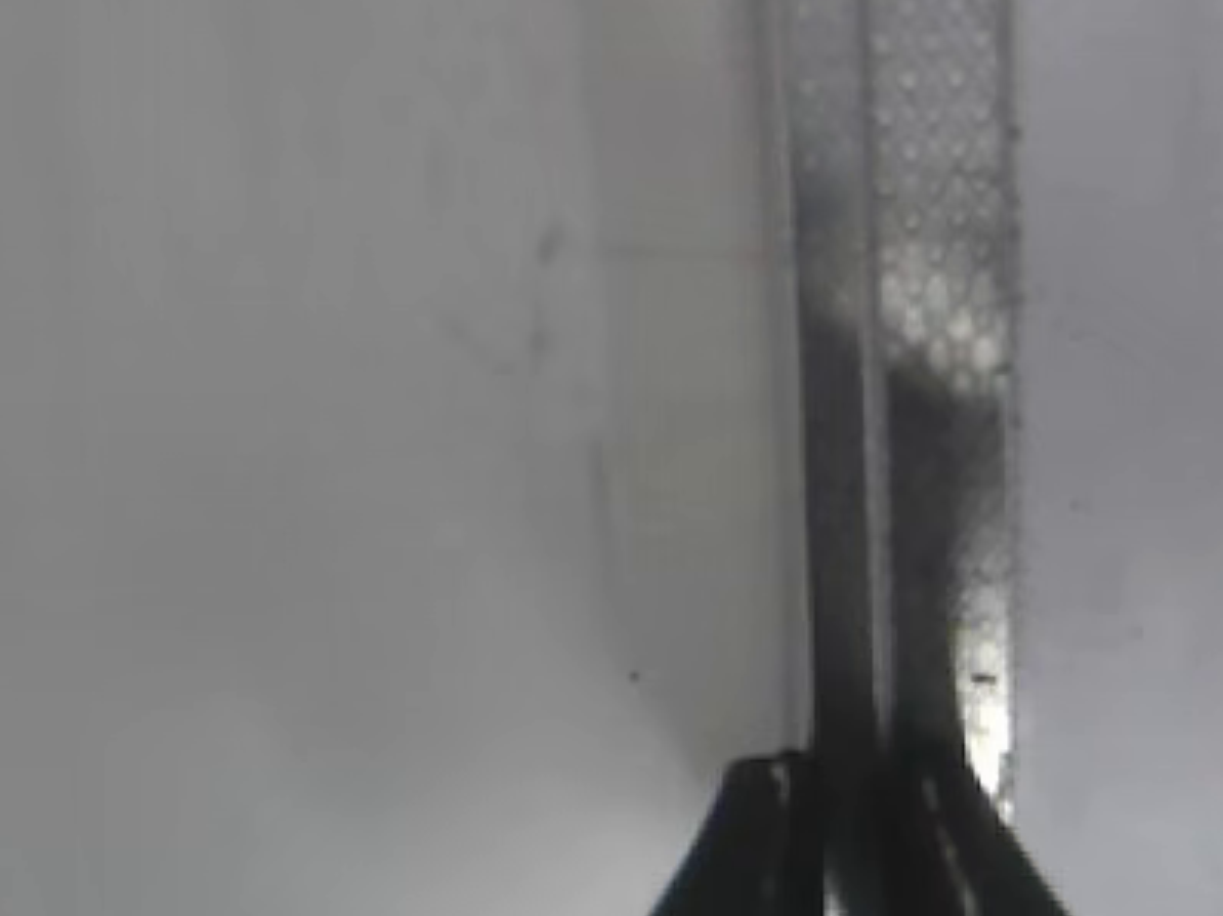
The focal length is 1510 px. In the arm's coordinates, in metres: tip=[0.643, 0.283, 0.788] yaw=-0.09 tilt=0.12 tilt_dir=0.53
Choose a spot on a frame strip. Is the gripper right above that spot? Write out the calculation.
Frame strip: at (923, 247)
Where the gripper would land: (824, 856)
Offset right in the image ≈ 0.008 m
Offset up in the image ≈ 0.049 m
Image right, in the arm's axes = (cos(yaw), sin(yaw)) = (cos(-0.09), sin(-0.09)) = (0.996, -0.090)
Image up, in the arm's axes = (-sin(yaw), cos(yaw)) = (0.090, 0.996)
Move = offset right * image right + offset up * image up = 0.008 * (0.996, -0.090) + 0.049 * (0.090, 0.996) = (0.012, 0.048) m
New position = tip + move = (0.643, 0.283) + (0.012, 0.048) = (0.655, 0.331) m
Length of the move = sqrt(0.012^2 + 0.048^2) = 0.049 m
Lined up (within 0.02 m)? 0.049 >= 0.02, so no
